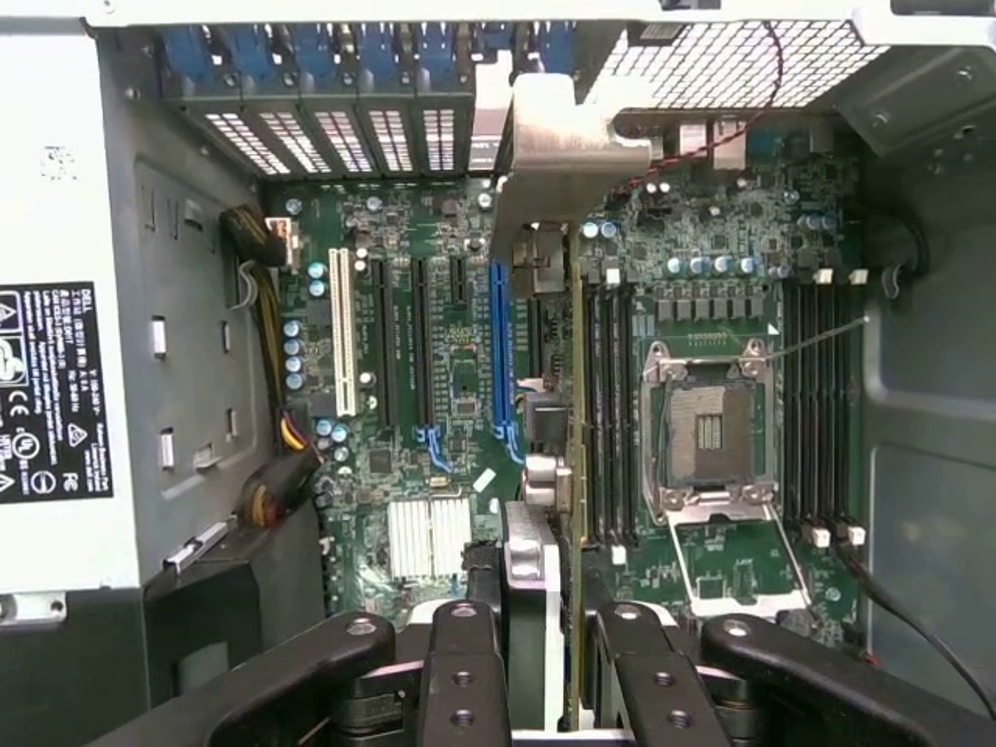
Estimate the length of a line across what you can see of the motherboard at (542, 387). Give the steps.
Real size ≈ 31.6 cm
Edge pixels: (287, 387), (858, 387)
Size in the image = 858 − 287 = 571 px
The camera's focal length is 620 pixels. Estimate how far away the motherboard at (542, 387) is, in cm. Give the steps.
Distance from the camera = focal length × real size ÷ size in the image = 620 × 31.6 ÷ 571 = 34.3 cm
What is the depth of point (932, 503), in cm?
30.2
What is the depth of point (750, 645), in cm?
9.6
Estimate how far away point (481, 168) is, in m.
0.313
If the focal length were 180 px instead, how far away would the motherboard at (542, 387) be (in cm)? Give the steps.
Distance from the camera = focal length × real size ÷ size in the image = 180 × 31.6 ÷ 571 = 10.0 cm
